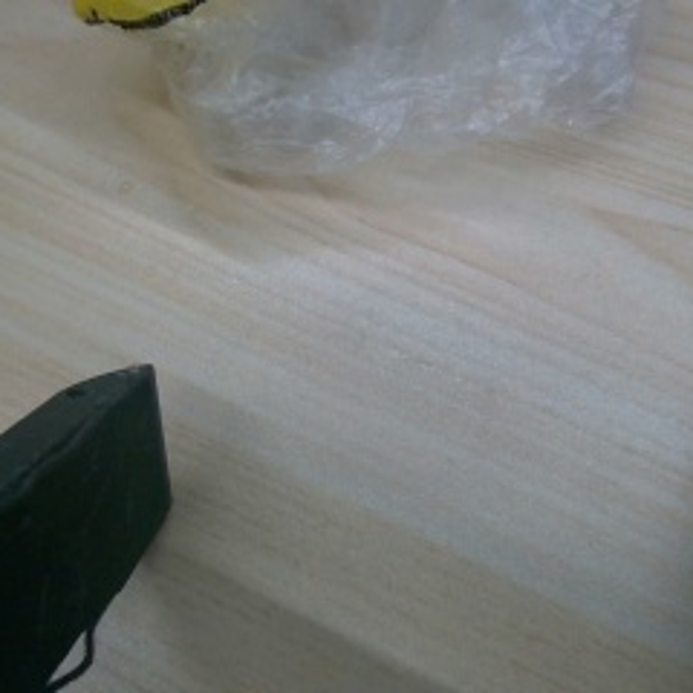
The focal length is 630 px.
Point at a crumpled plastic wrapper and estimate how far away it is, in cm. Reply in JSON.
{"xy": [408, 79], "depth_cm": 13.3}
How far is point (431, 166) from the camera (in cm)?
12.7
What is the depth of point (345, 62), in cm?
13.1
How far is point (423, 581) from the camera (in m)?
0.091
